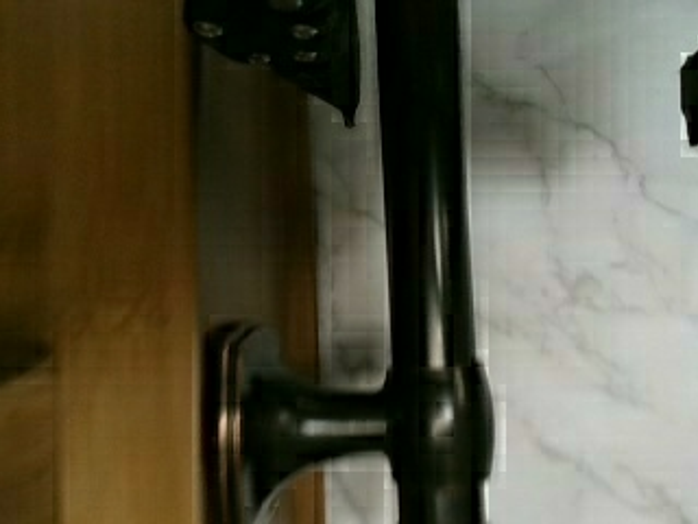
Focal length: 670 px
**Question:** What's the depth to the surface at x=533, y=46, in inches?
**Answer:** Somewhere near 9.6 in.

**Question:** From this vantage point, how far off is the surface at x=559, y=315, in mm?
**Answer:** The surface at x=559, y=315 sits about 240 mm away.

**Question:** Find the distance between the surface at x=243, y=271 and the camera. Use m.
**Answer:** About 0.171 m.

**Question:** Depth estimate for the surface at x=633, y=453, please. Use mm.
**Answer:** About 235 mm from the camera.

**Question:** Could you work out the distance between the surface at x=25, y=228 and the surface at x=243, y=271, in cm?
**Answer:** The distance is about 5.5 cm.

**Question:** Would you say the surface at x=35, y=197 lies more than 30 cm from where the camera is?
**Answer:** No

